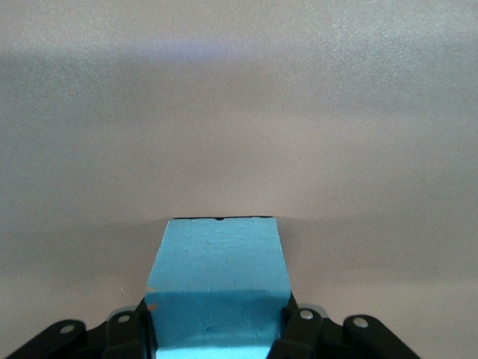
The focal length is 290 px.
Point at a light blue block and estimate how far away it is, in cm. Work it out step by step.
Pixel: (218, 291)
Endpoints: (147, 288), (290, 288)
Size in pixels = 290 - 147 = 143 px
True size ≈ 5.9 cm
Distance = focal length * true size / size in pixels = 290 * 5.9 / 143 = 12.0 cm
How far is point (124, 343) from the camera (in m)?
0.092
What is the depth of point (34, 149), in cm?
15.4
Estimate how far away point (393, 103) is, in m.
0.145
